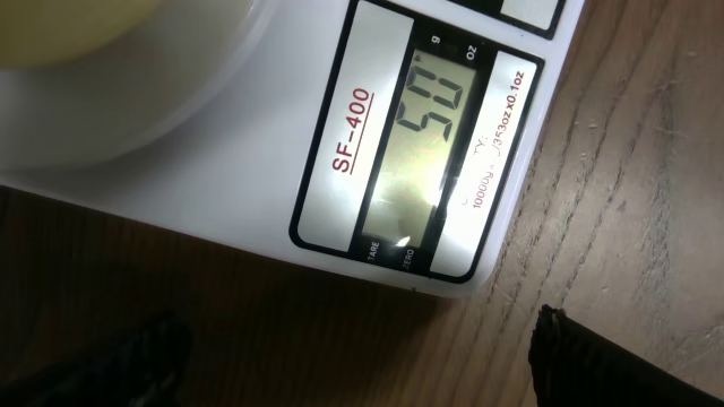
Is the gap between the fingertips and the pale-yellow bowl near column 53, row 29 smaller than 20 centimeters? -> Yes.
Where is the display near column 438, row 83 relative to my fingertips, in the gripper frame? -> Right: 2.1 centimeters, up: 5.8 centimeters, forward: 3.3 centimeters.
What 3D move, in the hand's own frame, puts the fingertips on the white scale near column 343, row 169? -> Left: 0.5 centimeters, up: 3.7 centimeters, forward: 2.3 centimeters.
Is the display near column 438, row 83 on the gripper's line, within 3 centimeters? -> No.
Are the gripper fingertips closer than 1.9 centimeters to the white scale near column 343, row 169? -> No.
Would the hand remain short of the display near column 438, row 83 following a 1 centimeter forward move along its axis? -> Yes.
